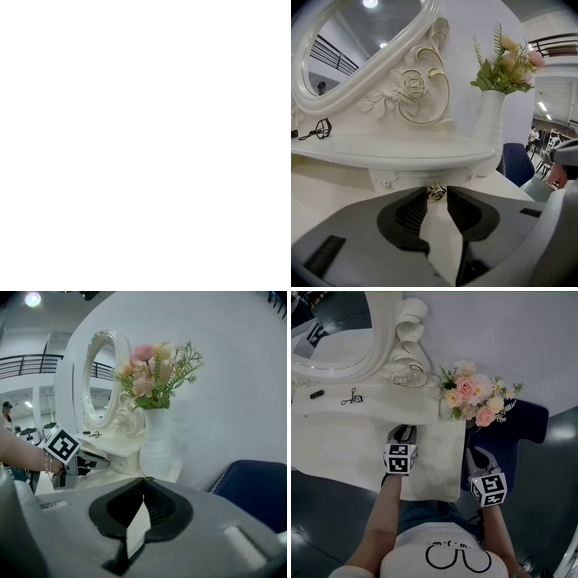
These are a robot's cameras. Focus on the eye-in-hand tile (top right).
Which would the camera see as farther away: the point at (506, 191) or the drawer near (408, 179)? The point at (506, 191) lies farther out.
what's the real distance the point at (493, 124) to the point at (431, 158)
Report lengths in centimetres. 16.3 centimetres or so.
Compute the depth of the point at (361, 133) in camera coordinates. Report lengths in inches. Approximately 6.2 inches.
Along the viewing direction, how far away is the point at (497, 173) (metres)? Around 0.199 metres.
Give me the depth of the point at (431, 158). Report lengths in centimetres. Estimated at 8.0 centimetres.
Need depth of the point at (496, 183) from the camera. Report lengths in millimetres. It's roughly 171 millimetres from the lens.
